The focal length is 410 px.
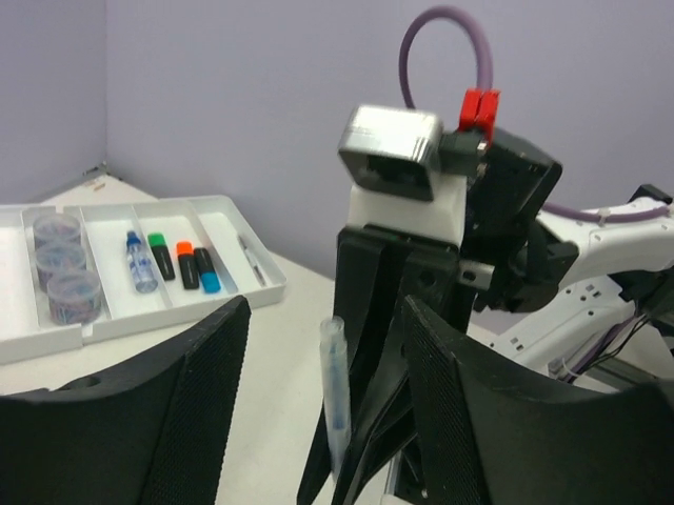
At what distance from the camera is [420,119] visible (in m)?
0.164

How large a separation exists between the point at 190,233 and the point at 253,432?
16.09 inches

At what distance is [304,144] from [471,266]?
1.939ft

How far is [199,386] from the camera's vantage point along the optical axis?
9.5 centimetres

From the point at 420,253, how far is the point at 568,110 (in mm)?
532

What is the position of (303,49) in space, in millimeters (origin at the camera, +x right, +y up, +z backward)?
(-63, 329, -652)

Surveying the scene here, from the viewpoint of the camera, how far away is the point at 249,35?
665 millimetres

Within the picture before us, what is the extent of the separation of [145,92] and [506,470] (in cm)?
88.3

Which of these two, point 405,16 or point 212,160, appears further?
point 212,160

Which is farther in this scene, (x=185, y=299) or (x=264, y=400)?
(x=185, y=299)

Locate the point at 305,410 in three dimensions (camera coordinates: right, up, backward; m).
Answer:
(-0.052, -0.213, -0.562)

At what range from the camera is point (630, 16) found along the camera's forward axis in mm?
514

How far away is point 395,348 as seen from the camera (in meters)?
0.183

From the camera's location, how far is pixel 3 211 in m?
0.621

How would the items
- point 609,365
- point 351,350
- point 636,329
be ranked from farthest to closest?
point 609,365 → point 636,329 → point 351,350

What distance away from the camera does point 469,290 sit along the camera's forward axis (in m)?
0.210

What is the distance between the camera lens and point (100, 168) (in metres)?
0.864

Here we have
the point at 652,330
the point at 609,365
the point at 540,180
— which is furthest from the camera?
the point at 652,330

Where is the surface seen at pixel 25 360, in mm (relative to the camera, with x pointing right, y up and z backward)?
(-385, -127, -491)

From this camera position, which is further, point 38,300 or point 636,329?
point 636,329

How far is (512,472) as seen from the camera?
0.201ft

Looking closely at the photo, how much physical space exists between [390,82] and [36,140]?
603 millimetres

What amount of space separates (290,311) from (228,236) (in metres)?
0.215
